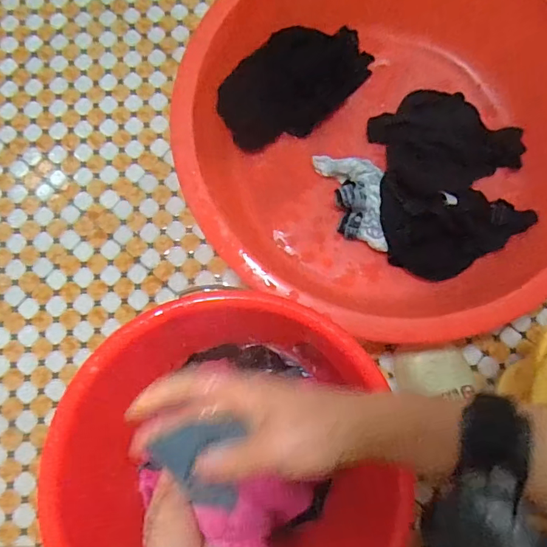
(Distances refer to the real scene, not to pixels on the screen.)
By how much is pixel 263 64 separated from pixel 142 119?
227 millimetres

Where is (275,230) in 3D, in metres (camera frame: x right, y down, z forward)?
(0.003, -0.069, 0.760)

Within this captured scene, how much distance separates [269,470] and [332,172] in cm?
56.3

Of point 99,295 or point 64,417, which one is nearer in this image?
point 64,417

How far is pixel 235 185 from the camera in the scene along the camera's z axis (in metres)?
0.76

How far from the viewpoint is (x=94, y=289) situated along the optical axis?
74.1cm

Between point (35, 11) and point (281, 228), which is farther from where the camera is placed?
point (35, 11)

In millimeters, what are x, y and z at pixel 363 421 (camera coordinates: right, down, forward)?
(53, 88, 283)

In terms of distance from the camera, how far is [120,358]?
16.96 inches

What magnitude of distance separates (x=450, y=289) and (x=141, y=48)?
67.2 centimetres

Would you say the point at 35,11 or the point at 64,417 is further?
the point at 35,11

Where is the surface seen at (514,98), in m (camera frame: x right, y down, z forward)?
(0.379, -0.276, 0.752)

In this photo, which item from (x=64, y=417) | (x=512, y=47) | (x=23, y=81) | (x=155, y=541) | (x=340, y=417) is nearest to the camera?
(x=340, y=417)

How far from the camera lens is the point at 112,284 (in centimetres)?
74.2

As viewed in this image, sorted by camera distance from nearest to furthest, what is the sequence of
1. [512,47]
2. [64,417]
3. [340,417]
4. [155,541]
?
1. [340,417]
2. [155,541]
3. [64,417]
4. [512,47]

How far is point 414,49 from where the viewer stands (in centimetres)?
81.6

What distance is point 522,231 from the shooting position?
0.70 m

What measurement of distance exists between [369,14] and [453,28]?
5.57 inches

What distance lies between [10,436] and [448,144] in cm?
78.0

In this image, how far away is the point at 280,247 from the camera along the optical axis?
0.75 meters

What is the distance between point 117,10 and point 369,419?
0.88 metres

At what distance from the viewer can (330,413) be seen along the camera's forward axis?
28.6 cm

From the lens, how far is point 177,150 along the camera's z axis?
640 millimetres
